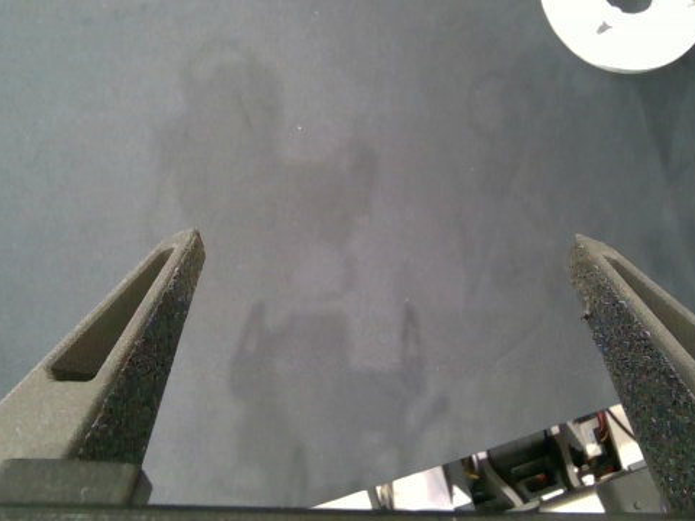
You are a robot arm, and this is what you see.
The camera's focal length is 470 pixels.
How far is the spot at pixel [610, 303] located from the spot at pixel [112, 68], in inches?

13.8

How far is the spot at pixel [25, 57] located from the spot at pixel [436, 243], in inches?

12.6

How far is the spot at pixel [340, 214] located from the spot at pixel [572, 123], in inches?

7.7

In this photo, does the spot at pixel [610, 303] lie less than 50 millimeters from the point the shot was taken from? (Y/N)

N

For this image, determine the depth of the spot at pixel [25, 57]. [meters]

0.326

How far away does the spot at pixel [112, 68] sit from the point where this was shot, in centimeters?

33.1

